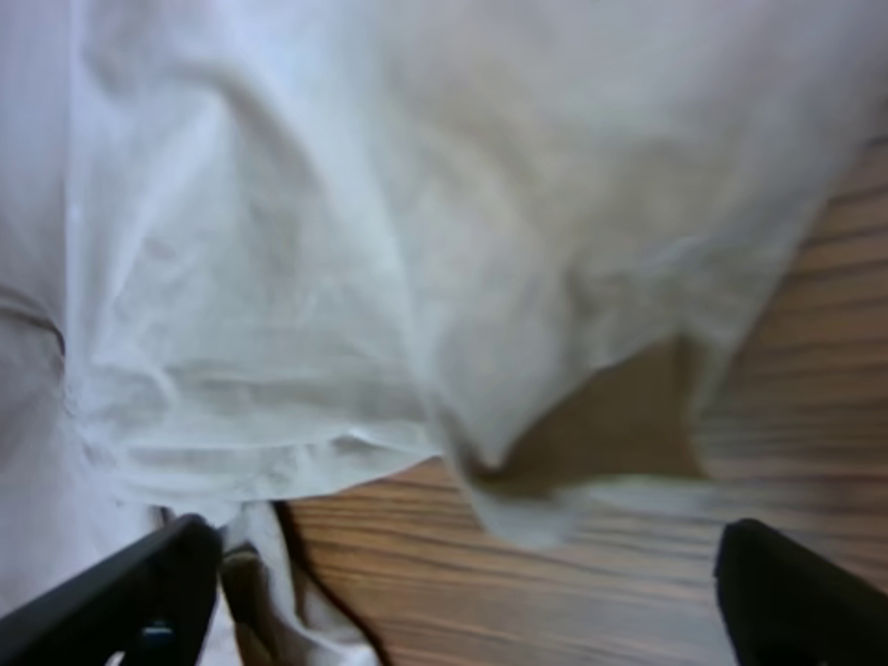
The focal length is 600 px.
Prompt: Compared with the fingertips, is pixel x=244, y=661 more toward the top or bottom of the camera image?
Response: Bottom

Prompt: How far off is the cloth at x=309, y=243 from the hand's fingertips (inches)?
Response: Roughly 5.6 inches

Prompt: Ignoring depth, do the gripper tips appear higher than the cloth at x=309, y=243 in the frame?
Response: No

